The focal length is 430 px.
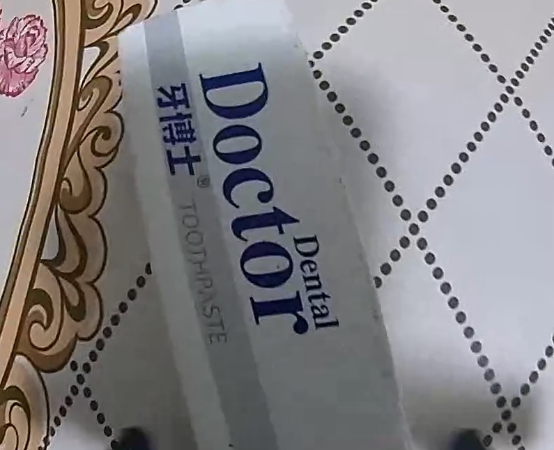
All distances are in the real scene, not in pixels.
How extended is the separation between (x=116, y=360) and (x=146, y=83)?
0.072 metres

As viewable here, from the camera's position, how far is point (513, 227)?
0.101 meters

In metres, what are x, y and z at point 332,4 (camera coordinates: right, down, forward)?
(0.015, -0.069, 0.119)

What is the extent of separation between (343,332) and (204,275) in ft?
0.074

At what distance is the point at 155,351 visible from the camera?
0.104m

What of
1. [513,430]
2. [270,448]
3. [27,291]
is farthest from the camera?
[27,291]

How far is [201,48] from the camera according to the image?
0.071m

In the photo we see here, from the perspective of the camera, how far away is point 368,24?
0.117m

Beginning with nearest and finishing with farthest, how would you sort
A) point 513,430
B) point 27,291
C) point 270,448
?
1. point 270,448
2. point 513,430
3. point 27,291

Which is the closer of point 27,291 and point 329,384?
point 329,384

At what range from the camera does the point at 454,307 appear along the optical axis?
99mm

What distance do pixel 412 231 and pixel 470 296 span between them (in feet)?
0.072

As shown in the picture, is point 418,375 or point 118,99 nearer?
point 418,375

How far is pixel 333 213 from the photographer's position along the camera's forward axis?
65mm

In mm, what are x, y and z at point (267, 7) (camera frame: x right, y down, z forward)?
(-2, -40, 72)

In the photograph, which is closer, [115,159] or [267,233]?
[267,233]

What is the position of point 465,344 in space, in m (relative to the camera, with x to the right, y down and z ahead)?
(0.047, 0.028, 0.097)

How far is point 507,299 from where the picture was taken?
0.321 feet

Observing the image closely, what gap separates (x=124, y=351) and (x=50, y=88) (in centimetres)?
9.0

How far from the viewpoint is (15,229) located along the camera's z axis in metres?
0.116

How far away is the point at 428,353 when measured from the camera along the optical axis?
97 mm

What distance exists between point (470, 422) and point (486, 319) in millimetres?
27

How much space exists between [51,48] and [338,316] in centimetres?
13.6
